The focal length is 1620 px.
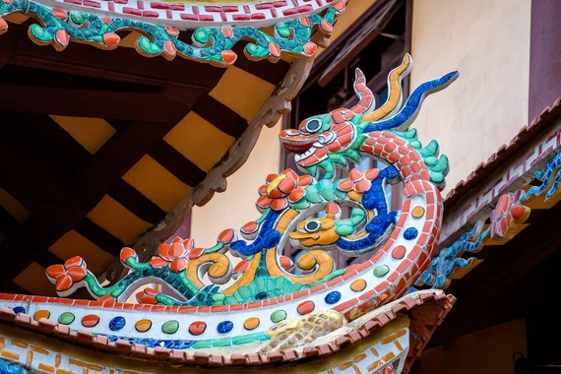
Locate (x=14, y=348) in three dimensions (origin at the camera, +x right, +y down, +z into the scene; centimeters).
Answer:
(-88, 54, 540)

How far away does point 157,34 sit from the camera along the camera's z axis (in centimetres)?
657

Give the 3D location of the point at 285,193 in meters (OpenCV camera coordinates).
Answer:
(0.02, 0.03, 6.72)

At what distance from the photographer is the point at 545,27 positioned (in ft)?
29.3

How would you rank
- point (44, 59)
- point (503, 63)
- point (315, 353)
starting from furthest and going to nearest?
1. point (503, 63)
2. point (44, 59)
3. point (315, 353)

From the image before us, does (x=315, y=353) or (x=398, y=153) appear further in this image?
(x=398, y=153)

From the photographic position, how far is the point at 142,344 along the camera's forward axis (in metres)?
5.74

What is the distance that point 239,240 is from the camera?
21.7 ft

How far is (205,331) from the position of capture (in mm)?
6213

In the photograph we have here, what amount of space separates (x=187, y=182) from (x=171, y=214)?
23cm

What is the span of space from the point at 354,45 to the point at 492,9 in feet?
5.14

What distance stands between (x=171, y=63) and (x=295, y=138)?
657 millimetres

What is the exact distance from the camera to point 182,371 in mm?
5623

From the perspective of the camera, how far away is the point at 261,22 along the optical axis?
684 centimetres

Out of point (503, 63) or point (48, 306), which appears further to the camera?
point (503, 63)

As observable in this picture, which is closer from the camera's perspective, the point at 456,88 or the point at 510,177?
the point at 510,177

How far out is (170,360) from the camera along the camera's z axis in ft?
18.3

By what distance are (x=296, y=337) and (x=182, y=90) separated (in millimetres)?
1676

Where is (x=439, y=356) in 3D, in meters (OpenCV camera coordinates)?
(0.84, 0.90, 8.62)

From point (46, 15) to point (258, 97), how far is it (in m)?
1.64

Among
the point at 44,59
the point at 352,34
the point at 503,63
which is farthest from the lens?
the point at 352,34

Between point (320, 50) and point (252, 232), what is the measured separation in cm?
578

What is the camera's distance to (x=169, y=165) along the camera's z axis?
320 inches
